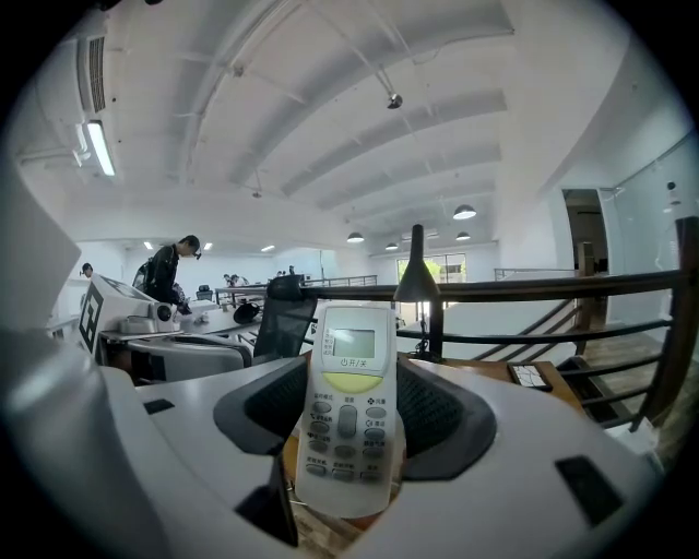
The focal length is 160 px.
<question>From this vantage point, how far off is the surface at (412, 142)? Answer in a sentence.</question>
<answer>The surface at (412, 142) has a depth from the camera of 268.4 centimetres.</answer>
<question>What's the z-distance of the surface at (273, 320) from the camera? Answer in a sentence.</question>
<answer>The camera is separated from the surface at (273, 320) by 107.4 centimetres.</answer>
<question>quick q: the surface at (451, 377) under 4 centimetres from the cam?</question>
<answer>no</answer>
<question>Straight-line distance, the surface at (366, 363) to the surface at (309, 369)? Answer in a sentence.</question>
<answer>The distance from the surface at (366, 363) to the surface at (309, 369) is 3.3 centimetres.</answer>
<question>Work out how much farther the surface at (274, 205) lies from the camera than the surface at (309, 369) does. Answer in a sentence.</question>
<answer>The depth gap between the surface at (309, 369) and the farther surface at (274, 205) is 419.4 centimetres.</answer>
<question>What distance is the surface at (366, 363) from the camera at? Answer in a sentence.</question>
<answer>Relative to the camera, the surface at (366, 363) sits at a depth of 8.7 centimetres.</answer>
<question>Any idea how far the surface at (273, 320) is from the surface at (451, 377)? Answer in a sentence.</question>
<answer>The real-world distance between the surface at (273, 320) and the surface at (451, 377) is approximately 119.1 centimetres.</answer>
<question>distance from camera to the surface at (264, 153)? Answer in a sentence.</question>
<answer>Relative to the camera, the surface at (264, 153) sits at a depth of 257.7 centimetres.</answer>
